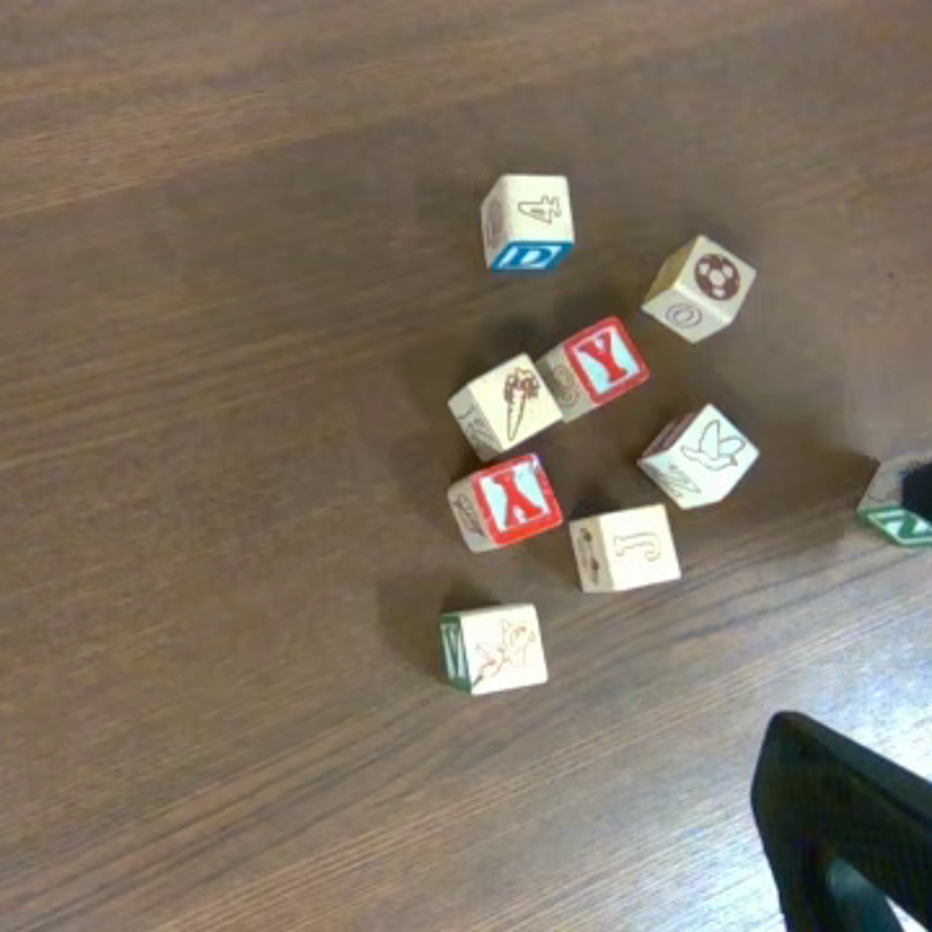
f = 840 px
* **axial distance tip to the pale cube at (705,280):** 29.2 centimetres.
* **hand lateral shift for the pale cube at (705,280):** 15.4 centimetres right.
